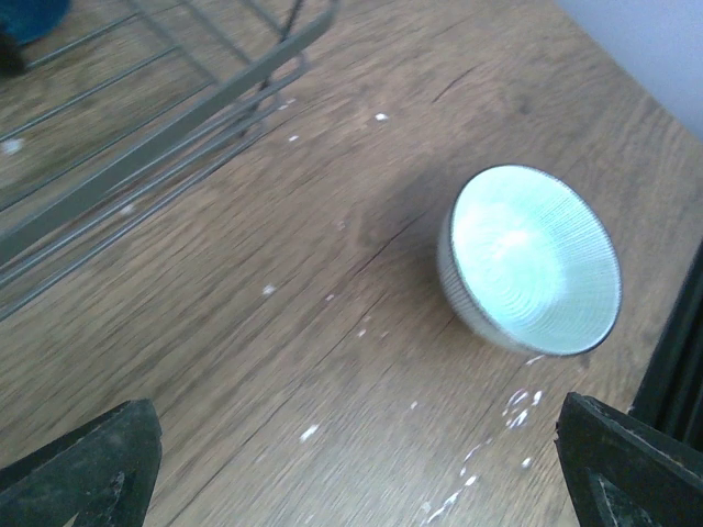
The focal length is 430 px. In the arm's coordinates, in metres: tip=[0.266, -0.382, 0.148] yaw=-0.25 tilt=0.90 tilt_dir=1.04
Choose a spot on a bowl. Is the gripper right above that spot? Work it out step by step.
Bowl: pixel (528, 266)
Going straight down, the gripper lands at: (270, 442)
Offset right in the picture ≈ 0.154 m
Offset up in the picture ≈ 0.104 m
Picture right, in the arm's axes = (cos(yaw), sin(yaw)) = (cos(-0.25), sin(-0.25)) = (0.969, -0.247)
Picture up, in the arm's axes = (-sin(yaw), cos(yaw)) = (0.247, 0.969)
Move = offset right * picture right + offset up * picture up = 0.154 * (0.969, -0.247) + 0.104 * (0.247, 0.969) = (0.175, 0.063) m
Target = tip + move = (0.266, -0.382) + (0.175, 0.063) = (0.441, -0.319) m
Distance to move = sqrt(0.175^2 + 0.063^2) = 0.186 m
Lined up (within 0.02 m)? 0.186 >= 0.02, so no
